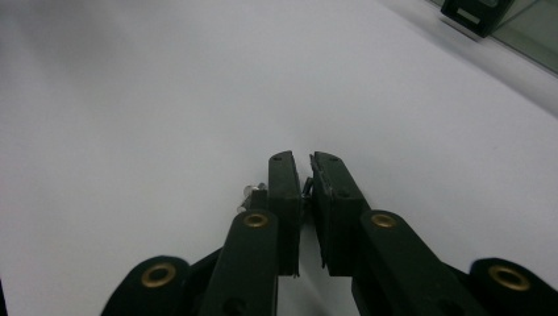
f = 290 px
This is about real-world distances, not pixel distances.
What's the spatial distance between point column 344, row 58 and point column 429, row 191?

Around 7.8 centimeters.

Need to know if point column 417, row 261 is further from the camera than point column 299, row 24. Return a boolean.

False

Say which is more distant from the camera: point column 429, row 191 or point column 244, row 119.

Point column 244, row 119.

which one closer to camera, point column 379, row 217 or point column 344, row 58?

Point column 379, row 217.

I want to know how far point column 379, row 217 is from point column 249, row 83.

Around 10.0 centimeters.

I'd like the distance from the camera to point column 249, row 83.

Around 14.5 centimeters.

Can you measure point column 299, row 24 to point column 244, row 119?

Around 7.0 centimeters.

